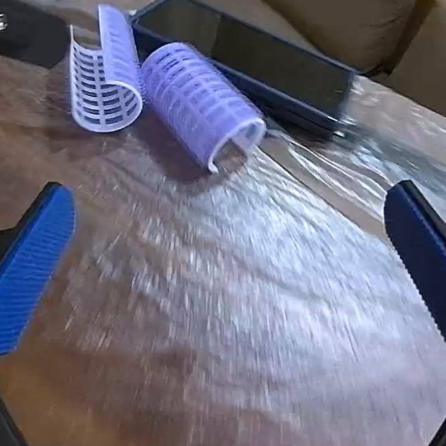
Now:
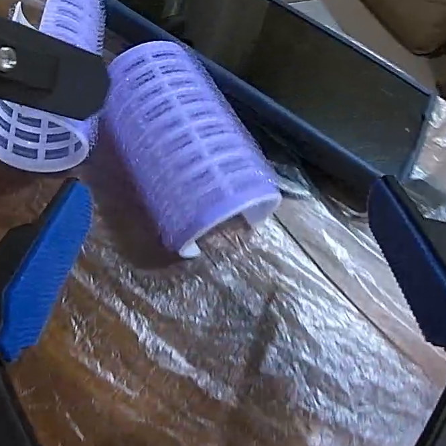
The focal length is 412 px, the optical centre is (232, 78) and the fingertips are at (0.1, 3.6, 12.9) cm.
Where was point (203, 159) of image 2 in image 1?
[217, 103]
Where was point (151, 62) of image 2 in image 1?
[173, 54]
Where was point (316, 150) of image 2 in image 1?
[283, 107]
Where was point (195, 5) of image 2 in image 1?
[189, 28]
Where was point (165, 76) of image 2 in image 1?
[184, 61]
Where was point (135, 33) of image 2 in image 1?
[154, 43]
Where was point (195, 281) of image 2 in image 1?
[217, 188]
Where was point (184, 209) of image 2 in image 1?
[210, 132]
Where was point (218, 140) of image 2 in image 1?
[225, 93]
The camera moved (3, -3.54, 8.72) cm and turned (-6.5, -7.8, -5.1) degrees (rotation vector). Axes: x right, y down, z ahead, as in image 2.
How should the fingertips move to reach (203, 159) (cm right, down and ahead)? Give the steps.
In image 1: (217, 103)
Lens distortion: small
Without the rotation = (217, 103) rotated by (6.5, 7.8, 5.1) degrees = (273, 57)
Shift in y = 57 - 159 = -102 px
Pixels from centre = 57 - 78 = -21 px
Depth = (focal length * move down - pixels from centre * move ahead) / shift = (412 * (-3.54) - (-21) * 8.72) / (-102) = (-1458.48 - (-183.12)) / (-102) = -1275.36 / (-102) = 12.5 cm
Right of the camera = (x - centre x) * depth / focal length = (203 - 232) * 12.5 / 412 = -0.9 cm
Down from the camera = (y - centre y) * depth / focal length = (159 - 78) * 12.5 / 412 = 2.5 cm
From the fingertips = (right, down, depth) - fingertips = (-0.9, 2.5, 12.5) - (0.1, 3.6, 12.9) = (-1.0, -1.1, -0.4) cm
Would the fingertips close on that exact spot? maybe
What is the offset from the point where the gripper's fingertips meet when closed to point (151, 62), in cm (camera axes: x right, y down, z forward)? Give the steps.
In image 1: (173, 54)
Lens distortion: small
Without the rotation = (173, 54) rotated by (6.5, 7.8, 5.1) degrees = (234, 4)
Shift in x = 234 - 151 = 83 px
Pixels from centre = 234 - 232 = 2 px
Depth = (focal length * move right - pixels from centre * move ahead) / shift = (412 * 3 - 2 * 8.72) / 83 = (1236 - 17.44) / 83 = 1218.56 / 83 = 14.7 cm
Right of the camera = (x - centre x) * depth / focal length = (151 - 232) * 14.7 / 412 = -2.9 cm
Down from the camera = (y - centre y) * depth / focal length = (62 - 78) * 14.7 / 412 = -0.6 cm
From the fingertips = (right, down, depth) - fingertips = (-2.9, -0.6, 14.7) - (0.1, 3.6, 12.9) = (-3.0, -4.2, 1.8) cm
Would the fingertips close on that exact spot? no
